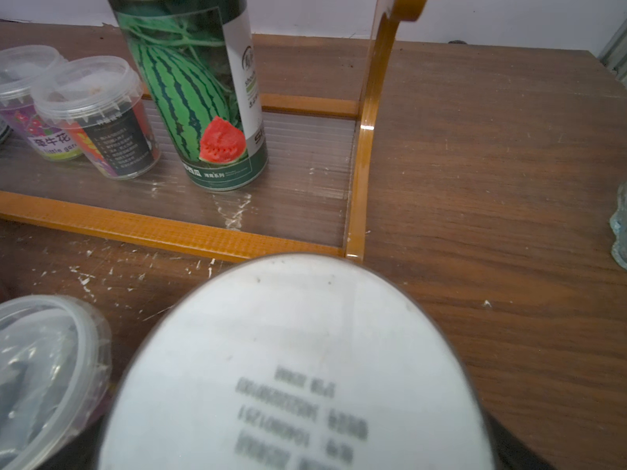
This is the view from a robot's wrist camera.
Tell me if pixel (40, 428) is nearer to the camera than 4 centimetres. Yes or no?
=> no
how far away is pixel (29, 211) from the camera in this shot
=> about 18.4 centimetres
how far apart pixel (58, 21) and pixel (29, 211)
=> about 49.3 centimetres
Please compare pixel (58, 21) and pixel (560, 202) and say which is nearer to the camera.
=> pixel (560, 202)
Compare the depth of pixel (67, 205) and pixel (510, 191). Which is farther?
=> pixel (510, 191)
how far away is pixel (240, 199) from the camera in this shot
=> about 22.4 centimetres
